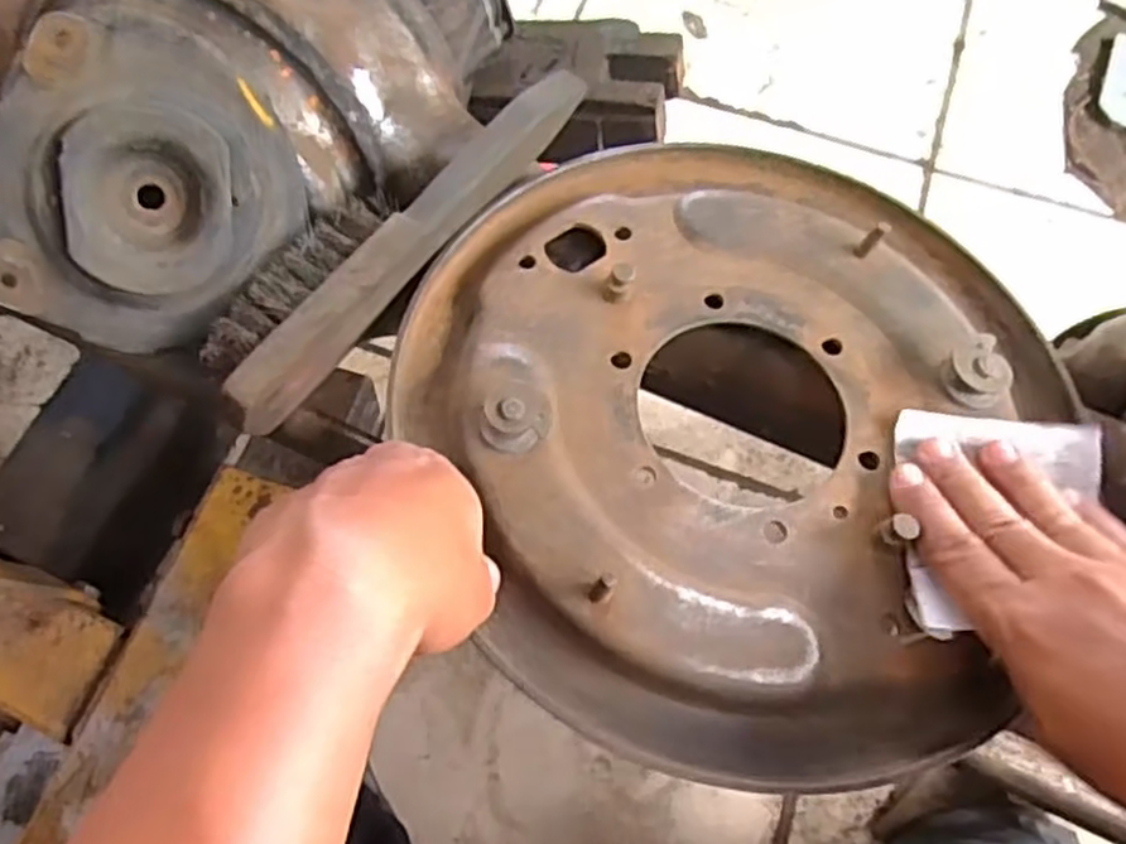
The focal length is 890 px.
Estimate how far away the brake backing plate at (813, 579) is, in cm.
39.5
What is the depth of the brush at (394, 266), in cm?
42.4
